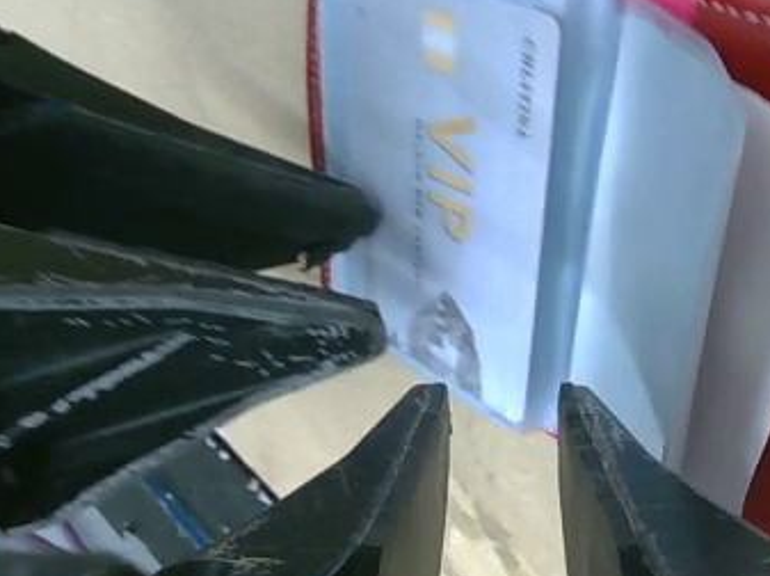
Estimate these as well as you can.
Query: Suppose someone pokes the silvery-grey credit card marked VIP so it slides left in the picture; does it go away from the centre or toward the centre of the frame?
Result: toward the centre
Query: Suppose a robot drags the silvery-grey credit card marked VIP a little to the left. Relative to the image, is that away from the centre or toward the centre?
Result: toward the centre
